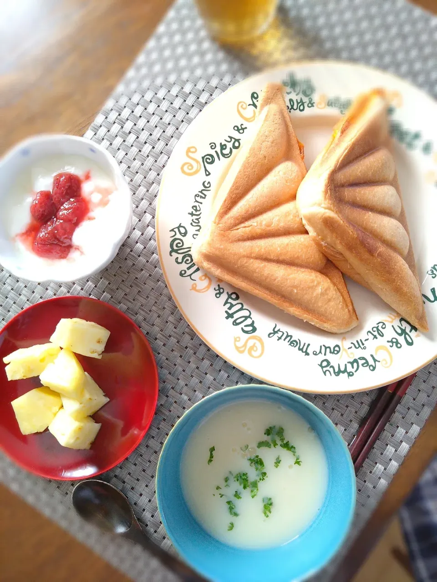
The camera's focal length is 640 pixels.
Question: I want to know how far the pineapple chunk at pixel [81, 337] is from the camera. In mm, please.
Answer: 394

Question: Which is the bigger of the two objects in reality, the pineapple chunk at pixel [81, 337] or the red strawberry sauce?
Answer: red strawberry sauce

Question: Depth estimate for the red strawberry sauce, please. In mm, please.
Answer: 379

